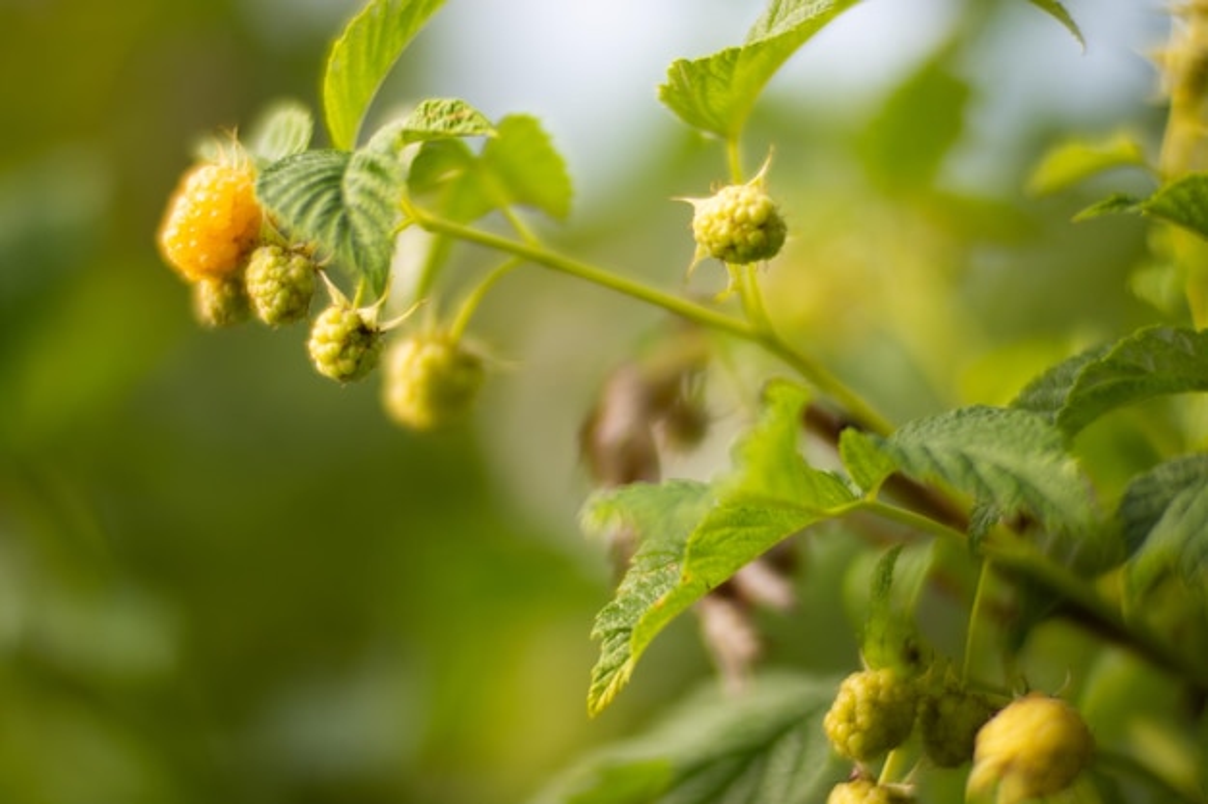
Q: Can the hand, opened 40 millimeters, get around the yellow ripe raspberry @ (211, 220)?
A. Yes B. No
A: A
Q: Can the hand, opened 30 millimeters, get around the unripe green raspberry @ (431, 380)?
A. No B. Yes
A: B
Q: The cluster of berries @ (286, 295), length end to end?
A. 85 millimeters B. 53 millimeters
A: B
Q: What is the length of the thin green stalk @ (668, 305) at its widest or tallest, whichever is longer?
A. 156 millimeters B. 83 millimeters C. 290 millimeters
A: B
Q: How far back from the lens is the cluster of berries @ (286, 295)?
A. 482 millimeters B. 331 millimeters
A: B
